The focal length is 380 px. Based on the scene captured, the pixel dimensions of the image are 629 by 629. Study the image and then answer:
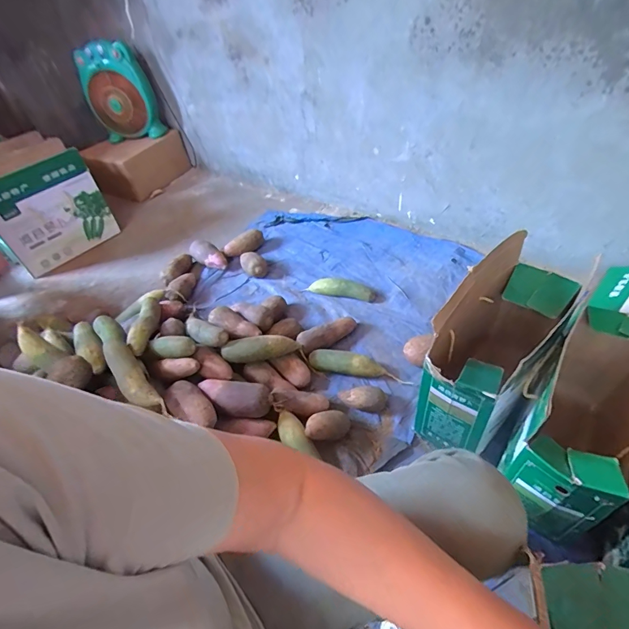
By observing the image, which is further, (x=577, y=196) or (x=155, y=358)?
(x=577, y=196)

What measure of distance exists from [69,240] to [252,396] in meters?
0.925

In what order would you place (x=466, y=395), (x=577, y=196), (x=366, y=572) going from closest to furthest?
(x=366, y=572) < (x=466, y=395) < (x=577, y=196)

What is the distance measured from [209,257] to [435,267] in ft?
2.409

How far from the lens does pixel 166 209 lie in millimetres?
1598

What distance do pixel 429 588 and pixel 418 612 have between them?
1.6cm

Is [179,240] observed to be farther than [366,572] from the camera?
Yes

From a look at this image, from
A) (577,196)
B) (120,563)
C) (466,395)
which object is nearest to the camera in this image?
(120,563)

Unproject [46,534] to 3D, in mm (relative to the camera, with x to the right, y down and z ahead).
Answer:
(-99, 82, 143)

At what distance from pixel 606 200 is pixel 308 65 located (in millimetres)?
914

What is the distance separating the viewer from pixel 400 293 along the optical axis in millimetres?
1152

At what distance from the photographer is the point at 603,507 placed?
55.3cm

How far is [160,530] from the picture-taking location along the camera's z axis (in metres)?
0.187

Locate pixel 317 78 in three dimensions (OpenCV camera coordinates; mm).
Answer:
(10, -730, 1190)

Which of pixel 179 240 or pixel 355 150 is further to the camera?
pixel 179 240

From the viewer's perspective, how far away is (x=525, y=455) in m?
0.587

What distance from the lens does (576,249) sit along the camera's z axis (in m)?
1.088

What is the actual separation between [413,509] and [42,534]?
0.295m

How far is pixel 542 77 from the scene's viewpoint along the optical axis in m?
0.879

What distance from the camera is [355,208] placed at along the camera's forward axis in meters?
1.444

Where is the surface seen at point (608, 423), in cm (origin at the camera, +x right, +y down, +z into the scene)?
(63.5, 23.5, 83.1)

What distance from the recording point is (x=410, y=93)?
1067 millimetres

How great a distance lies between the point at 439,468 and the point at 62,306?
123.8 cm
